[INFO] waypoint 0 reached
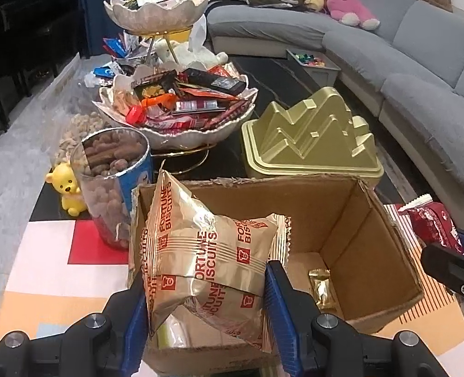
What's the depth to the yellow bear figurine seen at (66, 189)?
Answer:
roughly 366 millimetres
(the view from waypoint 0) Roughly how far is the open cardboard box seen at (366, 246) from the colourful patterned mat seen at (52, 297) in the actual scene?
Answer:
roughly 386 millimetres
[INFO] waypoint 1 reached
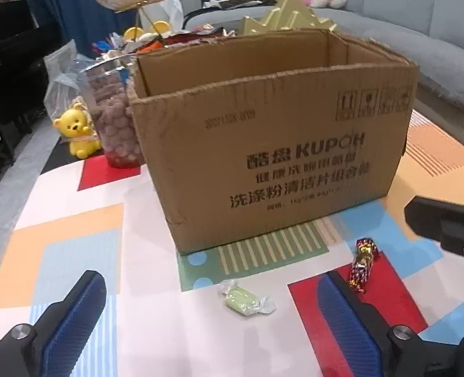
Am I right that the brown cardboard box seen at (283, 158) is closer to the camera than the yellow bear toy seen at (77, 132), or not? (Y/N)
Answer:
Y
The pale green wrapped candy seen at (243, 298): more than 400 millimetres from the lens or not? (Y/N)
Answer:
N
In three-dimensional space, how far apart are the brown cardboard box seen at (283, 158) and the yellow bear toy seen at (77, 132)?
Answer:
roughly 340 millimetres
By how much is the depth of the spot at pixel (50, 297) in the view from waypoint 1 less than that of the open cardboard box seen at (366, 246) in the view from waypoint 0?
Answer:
55 millimetres
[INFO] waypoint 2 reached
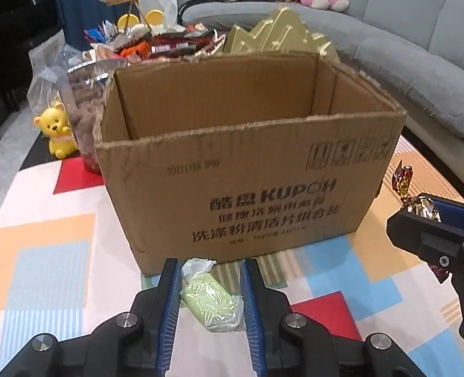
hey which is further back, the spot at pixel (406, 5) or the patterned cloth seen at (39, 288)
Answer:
the spot at pixel (406, 5)
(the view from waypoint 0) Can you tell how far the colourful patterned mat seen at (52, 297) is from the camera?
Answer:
roughly 297 millimetres
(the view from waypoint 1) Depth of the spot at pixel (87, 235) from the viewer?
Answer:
roughly 282 millimetres
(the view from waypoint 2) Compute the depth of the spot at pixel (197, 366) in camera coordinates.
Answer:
roughly 190 millimetres
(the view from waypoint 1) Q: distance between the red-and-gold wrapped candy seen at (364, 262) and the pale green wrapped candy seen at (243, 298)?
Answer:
roughly 99 millimetres
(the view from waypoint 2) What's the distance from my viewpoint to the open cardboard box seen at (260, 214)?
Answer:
roughly 221 millimetres
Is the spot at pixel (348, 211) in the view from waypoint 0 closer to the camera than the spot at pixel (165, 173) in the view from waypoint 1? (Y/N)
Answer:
N
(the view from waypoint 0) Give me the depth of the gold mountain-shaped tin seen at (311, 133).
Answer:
roughly 348 millimetres
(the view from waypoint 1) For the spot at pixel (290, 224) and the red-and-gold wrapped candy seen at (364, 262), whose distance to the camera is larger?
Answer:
the spot at pixel (290, 224)
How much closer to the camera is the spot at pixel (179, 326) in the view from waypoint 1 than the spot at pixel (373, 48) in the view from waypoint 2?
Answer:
832 millimetres
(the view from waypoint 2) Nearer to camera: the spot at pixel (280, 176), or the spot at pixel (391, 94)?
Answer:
the spot at pixel (280, 176)
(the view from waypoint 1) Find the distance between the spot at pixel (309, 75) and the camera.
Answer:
roughly 166 millimetres
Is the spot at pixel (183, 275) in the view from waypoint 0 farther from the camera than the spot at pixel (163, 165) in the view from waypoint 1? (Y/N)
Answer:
N
